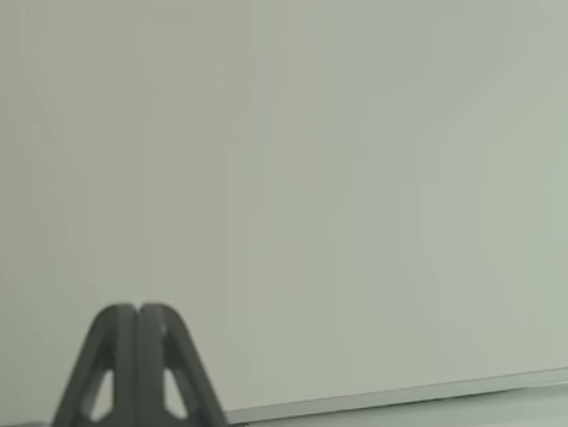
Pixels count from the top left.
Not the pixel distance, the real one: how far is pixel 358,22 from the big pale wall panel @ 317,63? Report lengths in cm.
Approx. 4.8 centimetres
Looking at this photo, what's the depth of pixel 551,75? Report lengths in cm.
Approx. 70.8 centimetres
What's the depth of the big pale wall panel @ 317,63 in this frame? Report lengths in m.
Approx. 0.676 metres
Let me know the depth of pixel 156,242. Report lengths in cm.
Approx. 75.2 centimetres
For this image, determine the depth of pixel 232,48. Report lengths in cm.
Approx. 65.8 centimetres
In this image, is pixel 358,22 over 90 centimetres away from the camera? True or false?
False
